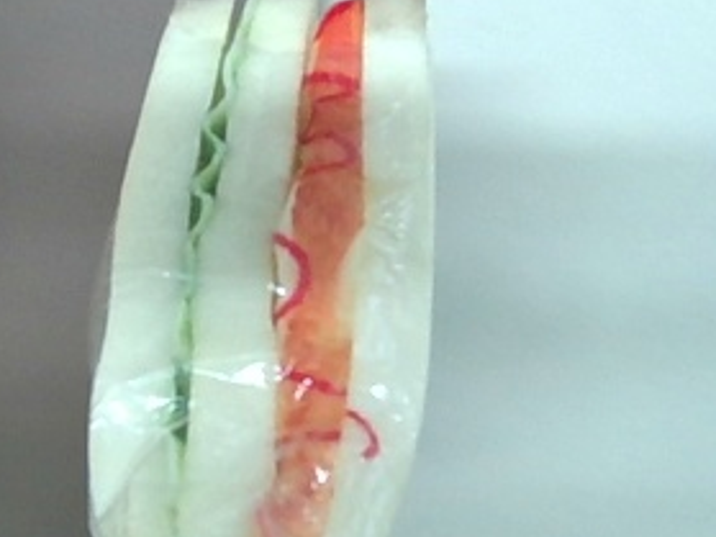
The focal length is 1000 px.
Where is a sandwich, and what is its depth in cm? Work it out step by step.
Pixel: (265, 330)
Edges: (92, 421), (414, 446)
Size in the image = √((414 − 92)² + (446 − 421)²) = 323 px
True size ≈ 4.4 cm
Depth = focal length × true size ÷ size in the image = 1000 × 4.4 ÷ 323 = 13.6 cm
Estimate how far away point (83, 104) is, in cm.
31.8
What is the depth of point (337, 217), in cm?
14.4
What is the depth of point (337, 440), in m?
0.13
